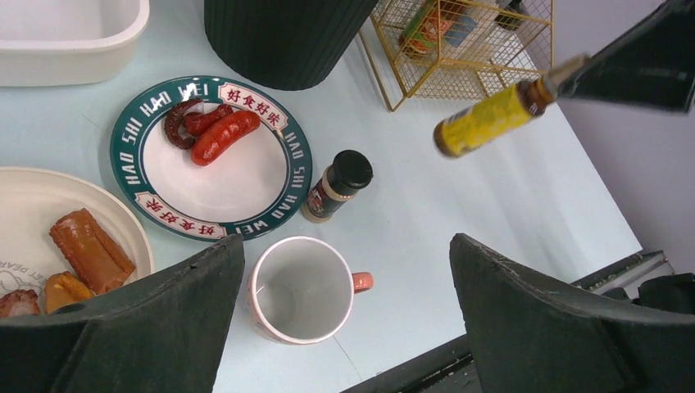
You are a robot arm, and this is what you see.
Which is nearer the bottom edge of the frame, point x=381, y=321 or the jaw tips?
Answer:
point x=381, y=321
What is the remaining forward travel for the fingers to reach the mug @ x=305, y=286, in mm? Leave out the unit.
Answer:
69
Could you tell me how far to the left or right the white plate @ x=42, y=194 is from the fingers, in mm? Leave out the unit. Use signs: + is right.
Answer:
-260
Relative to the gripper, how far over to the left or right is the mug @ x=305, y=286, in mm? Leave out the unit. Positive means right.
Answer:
-40
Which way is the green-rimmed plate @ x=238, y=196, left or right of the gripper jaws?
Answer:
left
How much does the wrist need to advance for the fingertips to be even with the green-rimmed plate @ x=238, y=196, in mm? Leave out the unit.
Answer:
162
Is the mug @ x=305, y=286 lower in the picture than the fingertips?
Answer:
yes
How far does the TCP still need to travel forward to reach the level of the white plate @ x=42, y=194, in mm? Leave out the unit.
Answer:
112
